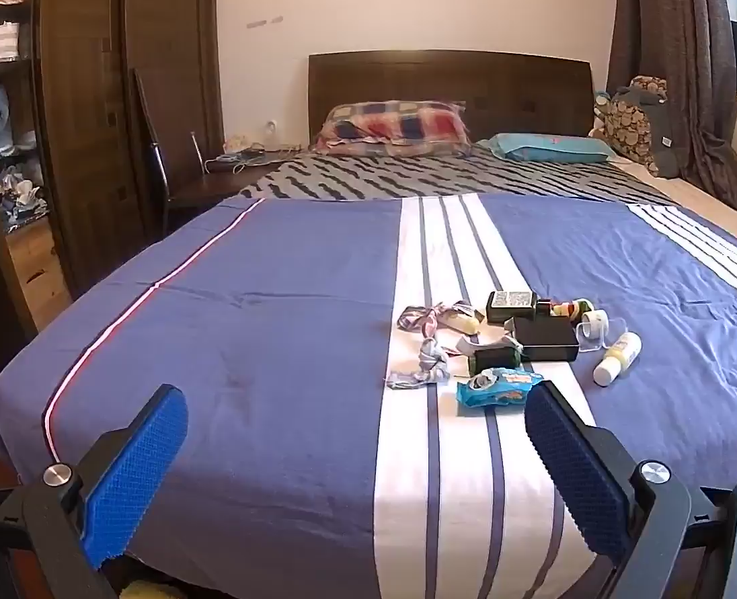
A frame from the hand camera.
what is distance of the bed at x=292, y=374 to the camera
I need it in cm.
Answer:
43.1 cm
Find the depth of point x=368, y=128. I need it in cm.
Answer:
161.7 cm
In the actual world, point x=434, y=83 is how far from the bed at x=292, y=374, in cm?
Answer:
181.5 cm
Measure how much further back point x=632, y=321 is relative to point x=237, y=567. I need it in cm.
Answer:
12.8 cm
